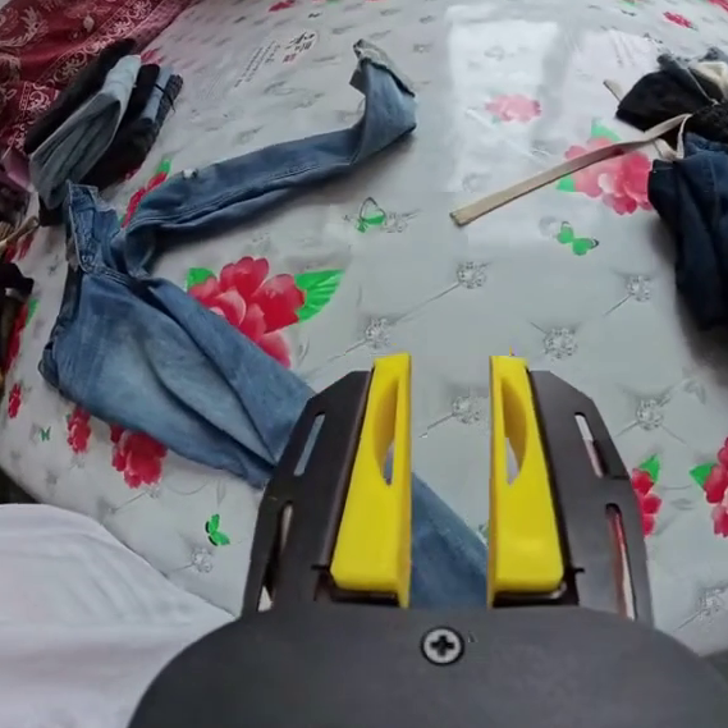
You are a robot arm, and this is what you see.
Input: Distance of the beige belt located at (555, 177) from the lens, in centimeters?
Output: 39.0 cm.
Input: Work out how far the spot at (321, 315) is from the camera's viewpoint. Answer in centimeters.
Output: 42.8 cm.
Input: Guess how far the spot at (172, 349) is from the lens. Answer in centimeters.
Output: 44.7 cm.
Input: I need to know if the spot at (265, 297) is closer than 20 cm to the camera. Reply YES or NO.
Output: NO.
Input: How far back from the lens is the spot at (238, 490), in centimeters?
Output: 41.1 cm.
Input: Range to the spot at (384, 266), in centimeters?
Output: 42.1 cm.
